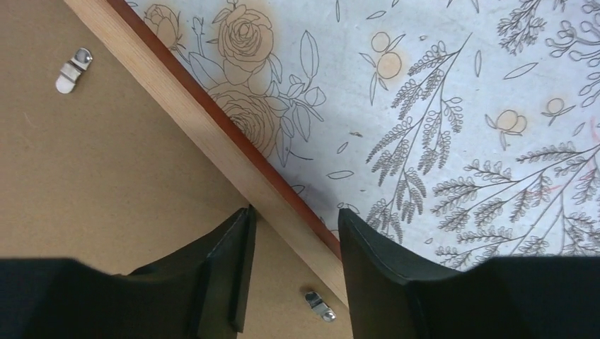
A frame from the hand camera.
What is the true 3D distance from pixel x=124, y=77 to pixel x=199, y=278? Best guess: 11.6 cm.
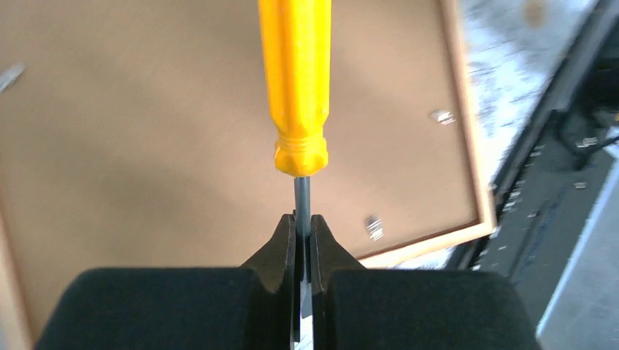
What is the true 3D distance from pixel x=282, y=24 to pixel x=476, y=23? Best guess: 37.2 cm.
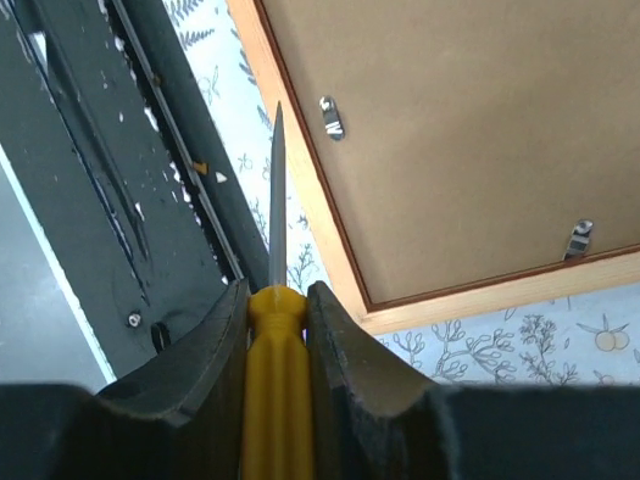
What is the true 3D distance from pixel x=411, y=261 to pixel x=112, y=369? Best guess: 23.1 cm.
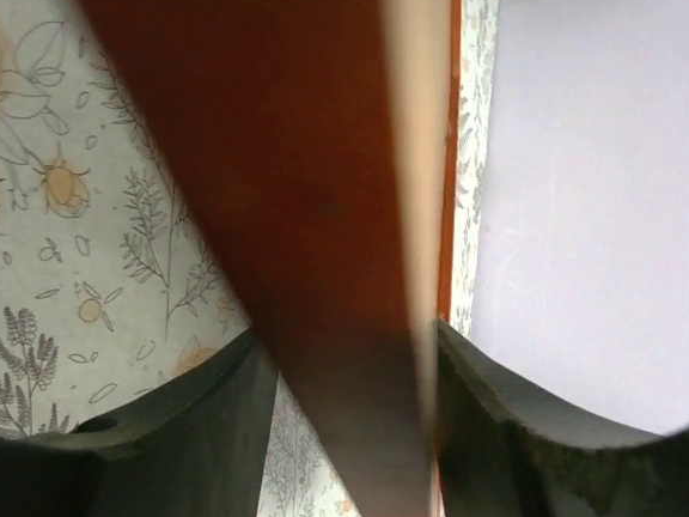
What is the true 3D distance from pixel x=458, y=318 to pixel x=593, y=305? Best guess: 15.8 cm.
